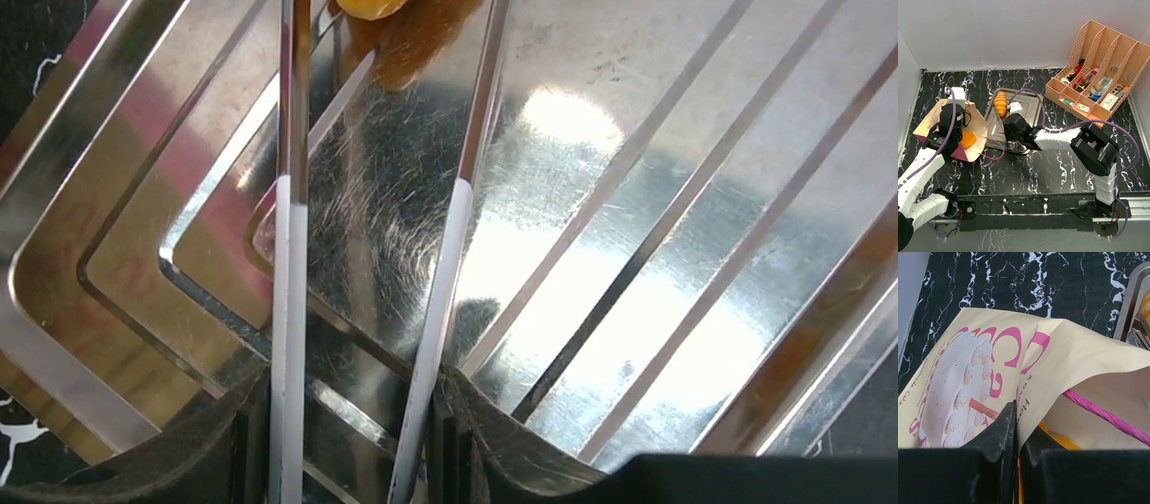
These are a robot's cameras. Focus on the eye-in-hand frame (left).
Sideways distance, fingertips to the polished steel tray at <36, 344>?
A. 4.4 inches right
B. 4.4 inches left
B
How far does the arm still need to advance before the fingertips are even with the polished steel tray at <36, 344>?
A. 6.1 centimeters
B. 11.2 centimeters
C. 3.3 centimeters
C
